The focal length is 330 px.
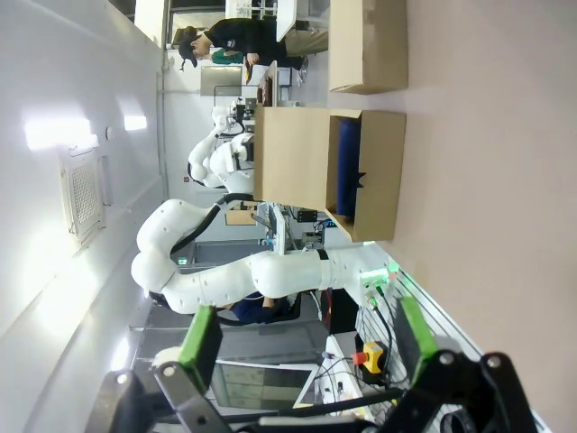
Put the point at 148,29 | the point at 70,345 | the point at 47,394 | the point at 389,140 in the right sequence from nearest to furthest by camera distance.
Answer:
1. the point at 389,140
2. the point at 47,394
3. the point at 70,345
4. the point at 148,29

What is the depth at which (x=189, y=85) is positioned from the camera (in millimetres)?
4734

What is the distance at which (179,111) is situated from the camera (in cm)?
482.6

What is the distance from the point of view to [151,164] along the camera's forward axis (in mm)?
4472

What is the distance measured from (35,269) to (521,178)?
8.144ft

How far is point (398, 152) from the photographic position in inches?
21.34

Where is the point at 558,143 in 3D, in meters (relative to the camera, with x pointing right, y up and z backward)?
(0.261, 0.076, -0.231)

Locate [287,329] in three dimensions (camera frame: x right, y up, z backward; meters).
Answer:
(-0.030, -1.318, -3.844)

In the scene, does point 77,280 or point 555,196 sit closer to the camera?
point 555,196

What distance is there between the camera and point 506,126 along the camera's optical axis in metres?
0.302

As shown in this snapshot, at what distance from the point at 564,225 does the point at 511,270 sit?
9.2cm

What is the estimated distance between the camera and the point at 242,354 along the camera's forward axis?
3470 millimetres

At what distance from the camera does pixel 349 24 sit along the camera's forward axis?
1.693 feet

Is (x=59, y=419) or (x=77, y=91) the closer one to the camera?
(x=59, y=419)

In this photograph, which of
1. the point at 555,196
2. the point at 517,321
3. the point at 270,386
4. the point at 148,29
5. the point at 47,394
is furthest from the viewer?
the point at 148,29

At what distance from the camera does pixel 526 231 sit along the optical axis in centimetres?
28.5

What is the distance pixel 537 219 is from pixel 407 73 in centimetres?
35.0

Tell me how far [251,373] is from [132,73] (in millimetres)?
3940

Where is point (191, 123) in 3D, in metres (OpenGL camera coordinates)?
(-1.588, 1.610, -4.926)

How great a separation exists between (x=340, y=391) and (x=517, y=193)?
0.931 meters

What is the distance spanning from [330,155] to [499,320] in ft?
1.646

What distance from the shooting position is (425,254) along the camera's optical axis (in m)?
0.490

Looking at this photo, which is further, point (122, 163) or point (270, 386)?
point (122, 163)
